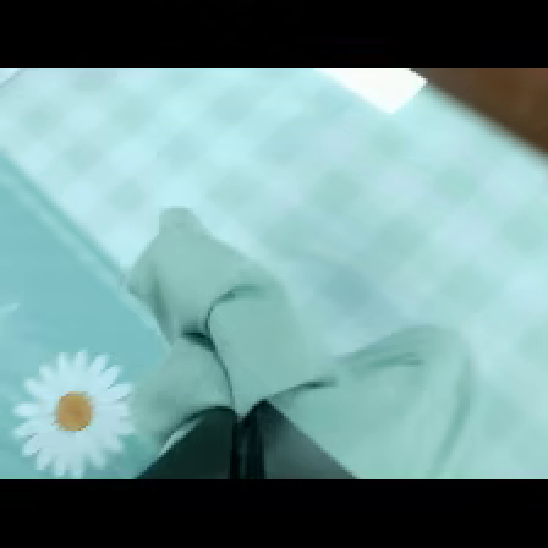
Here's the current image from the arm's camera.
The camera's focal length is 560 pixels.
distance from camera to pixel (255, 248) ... 541 mm
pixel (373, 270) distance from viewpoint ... 512 mm
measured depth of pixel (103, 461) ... 507 mm
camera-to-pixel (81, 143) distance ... 619 mm
